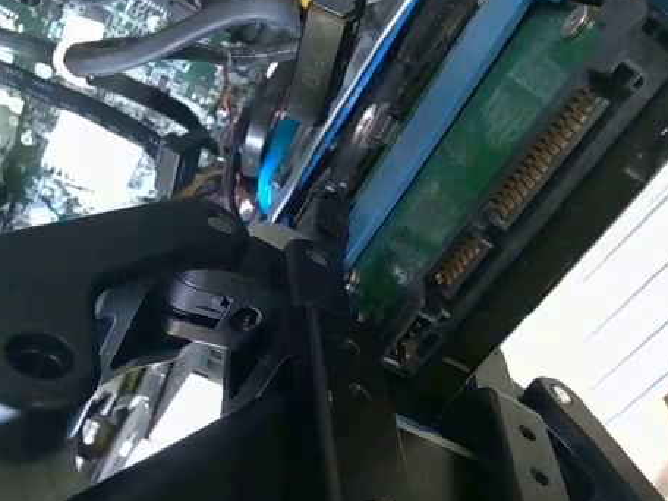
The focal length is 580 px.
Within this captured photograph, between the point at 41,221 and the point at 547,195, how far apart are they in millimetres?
327

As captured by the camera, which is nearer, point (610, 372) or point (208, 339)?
point (208, 339)

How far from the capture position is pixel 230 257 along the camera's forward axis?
102mm

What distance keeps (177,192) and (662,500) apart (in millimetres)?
127

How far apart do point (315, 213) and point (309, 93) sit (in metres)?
0.03

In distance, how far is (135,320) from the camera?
0.10 meters

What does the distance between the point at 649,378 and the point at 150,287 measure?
451 millimetres

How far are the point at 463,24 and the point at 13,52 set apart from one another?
14.7 cm

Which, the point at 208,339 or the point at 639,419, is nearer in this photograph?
the point at 208,339

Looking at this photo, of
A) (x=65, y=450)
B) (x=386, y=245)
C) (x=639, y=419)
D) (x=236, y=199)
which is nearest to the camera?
(x=65, y=450)

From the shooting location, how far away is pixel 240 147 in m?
0.23

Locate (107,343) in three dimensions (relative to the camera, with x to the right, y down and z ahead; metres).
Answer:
(-0.036, 0.015, 0.091)

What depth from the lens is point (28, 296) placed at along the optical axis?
0.07 m

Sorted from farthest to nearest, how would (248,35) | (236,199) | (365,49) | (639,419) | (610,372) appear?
(639,419), (610,372), (248,35), (236,199), (365,49)

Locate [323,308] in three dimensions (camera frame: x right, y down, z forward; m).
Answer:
(-0.002, 0.010, 0.096)

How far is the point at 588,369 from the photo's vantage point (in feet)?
1.42

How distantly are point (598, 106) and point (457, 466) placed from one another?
59mm

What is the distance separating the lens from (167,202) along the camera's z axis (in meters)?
0.10

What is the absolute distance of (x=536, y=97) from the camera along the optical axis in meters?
0.10

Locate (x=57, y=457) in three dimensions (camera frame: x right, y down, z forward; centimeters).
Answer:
(-3.1, 2.4, 6.5)

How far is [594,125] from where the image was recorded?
0.09 m

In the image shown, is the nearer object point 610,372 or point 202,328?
point 202,328

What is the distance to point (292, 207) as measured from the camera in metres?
0.19
